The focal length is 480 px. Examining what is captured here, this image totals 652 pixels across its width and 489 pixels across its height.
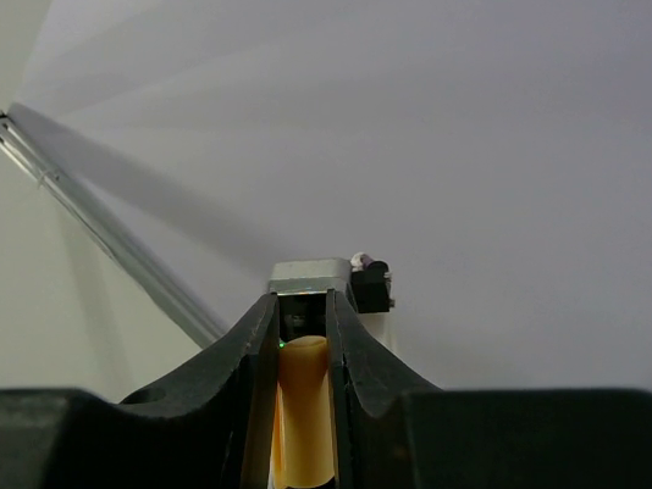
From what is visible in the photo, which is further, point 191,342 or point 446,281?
point 191,342

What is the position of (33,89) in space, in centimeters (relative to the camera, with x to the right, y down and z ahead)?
(-45.8, -24.3, 74.1)

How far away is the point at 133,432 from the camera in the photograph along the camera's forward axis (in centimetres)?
4.0

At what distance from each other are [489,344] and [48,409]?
25.40 inches

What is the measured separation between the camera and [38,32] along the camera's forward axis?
2.275 ft

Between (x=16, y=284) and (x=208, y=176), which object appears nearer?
(x=208, y=176)

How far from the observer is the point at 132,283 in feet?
2.614

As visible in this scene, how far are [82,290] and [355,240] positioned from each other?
20.71 inches

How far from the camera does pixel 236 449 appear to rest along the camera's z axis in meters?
0.070

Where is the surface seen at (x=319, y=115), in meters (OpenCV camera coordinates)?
(-0.008, -0.156, 0.583)

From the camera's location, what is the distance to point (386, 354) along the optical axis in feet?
0.311

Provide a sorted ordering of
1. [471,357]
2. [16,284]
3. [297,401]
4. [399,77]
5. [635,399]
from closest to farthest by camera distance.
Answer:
[635,399]
[297,401]
[399,77]
[471,357]
[16,284]

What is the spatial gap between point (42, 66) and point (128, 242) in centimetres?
29.4

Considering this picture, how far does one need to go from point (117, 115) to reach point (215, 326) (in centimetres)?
35.6

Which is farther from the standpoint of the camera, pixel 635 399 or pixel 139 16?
pixel 139 16

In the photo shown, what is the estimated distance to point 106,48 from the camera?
25.95 inches

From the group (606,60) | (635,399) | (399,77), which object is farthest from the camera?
(399,77)

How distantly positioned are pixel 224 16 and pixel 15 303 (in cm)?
69.4

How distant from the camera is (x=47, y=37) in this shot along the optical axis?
691mm

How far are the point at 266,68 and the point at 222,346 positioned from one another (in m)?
0.541

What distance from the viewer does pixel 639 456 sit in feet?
0.102

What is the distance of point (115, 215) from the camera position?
781mm

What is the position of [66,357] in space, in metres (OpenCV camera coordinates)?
(-0.506, 0.221, 0.930)
